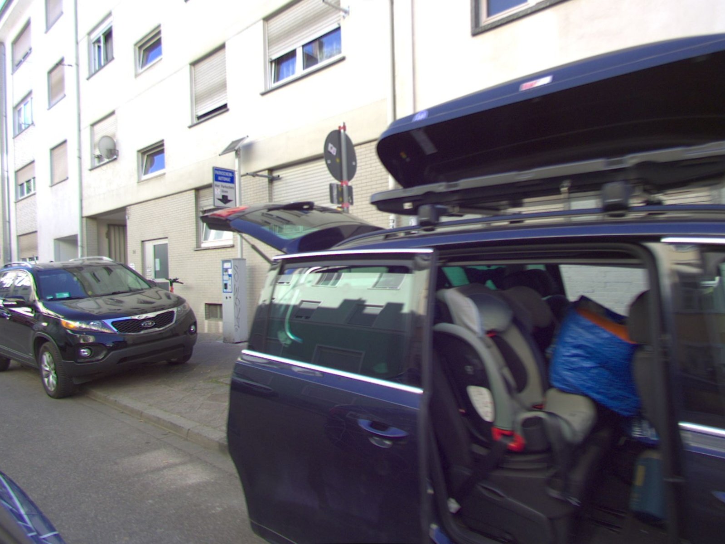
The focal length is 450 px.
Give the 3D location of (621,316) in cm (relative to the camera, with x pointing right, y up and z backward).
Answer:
(112, -18, -194)

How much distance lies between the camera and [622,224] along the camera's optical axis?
4.79ft

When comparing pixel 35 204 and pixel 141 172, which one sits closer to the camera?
pixel 141 172

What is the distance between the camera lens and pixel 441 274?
5.68 feet

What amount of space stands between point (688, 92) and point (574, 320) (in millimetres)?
1152

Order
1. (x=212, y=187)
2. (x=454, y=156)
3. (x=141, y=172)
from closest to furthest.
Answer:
(x=454, y=156), (x=212, y=187), (x=141, y=172)

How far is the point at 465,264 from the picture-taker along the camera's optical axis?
183cm

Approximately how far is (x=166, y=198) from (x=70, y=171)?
276 inches

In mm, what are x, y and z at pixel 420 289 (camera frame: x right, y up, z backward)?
(242, -69, -1878)

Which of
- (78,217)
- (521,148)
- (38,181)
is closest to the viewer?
(521,148)

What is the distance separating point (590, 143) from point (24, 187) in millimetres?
24275

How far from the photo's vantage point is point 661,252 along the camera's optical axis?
1408 mm

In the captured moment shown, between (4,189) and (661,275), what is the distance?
88.1ft

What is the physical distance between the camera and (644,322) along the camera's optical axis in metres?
1.92

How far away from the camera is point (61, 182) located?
54.4 feet

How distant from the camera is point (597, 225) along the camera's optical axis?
4.95 ft

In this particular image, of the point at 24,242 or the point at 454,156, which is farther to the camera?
the point at 24,242

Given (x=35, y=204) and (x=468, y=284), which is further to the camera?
(x=35, y=204)

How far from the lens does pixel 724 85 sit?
6.66 feet

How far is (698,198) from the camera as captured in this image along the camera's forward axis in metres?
1.39

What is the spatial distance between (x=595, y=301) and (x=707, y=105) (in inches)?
39.3

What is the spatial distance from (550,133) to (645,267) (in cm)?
124

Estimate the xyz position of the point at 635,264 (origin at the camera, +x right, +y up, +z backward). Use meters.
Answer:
(0.93, 0.02, -1.53)
